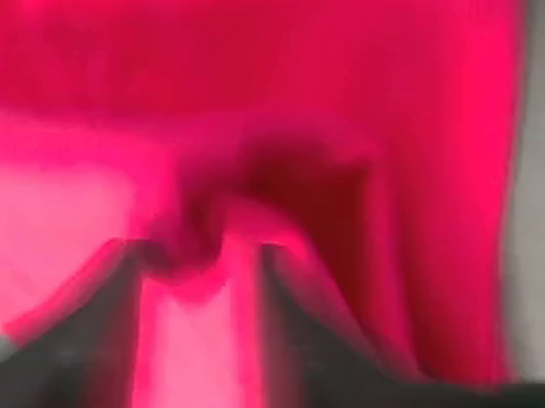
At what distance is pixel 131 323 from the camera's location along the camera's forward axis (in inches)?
3.82

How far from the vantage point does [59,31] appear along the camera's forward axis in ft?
0.95

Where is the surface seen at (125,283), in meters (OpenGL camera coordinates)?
(-0.021, -0.011, -0.113)

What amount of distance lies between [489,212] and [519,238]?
0.01 meters

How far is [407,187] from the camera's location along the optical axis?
0.24 meters

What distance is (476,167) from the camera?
0.23 meters

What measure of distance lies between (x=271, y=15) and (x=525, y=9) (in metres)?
0.07

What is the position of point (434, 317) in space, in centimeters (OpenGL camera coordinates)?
(4.8, -3.4, -24.6)

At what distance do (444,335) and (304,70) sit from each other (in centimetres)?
9.1

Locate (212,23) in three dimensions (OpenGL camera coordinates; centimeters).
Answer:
(-2.0, 5.9, -25.5)

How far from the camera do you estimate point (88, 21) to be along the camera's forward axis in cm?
28.1

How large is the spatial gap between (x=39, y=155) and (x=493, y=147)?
0.405 ft

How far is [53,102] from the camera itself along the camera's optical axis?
31.0 cm

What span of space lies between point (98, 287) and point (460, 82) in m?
0.14

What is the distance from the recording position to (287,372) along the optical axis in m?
0.09

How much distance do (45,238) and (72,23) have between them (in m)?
0.10

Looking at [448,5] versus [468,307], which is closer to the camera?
[448,5]

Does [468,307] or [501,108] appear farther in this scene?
[468,307]

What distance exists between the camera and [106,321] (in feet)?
0.32

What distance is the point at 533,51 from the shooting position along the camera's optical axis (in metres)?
0.21
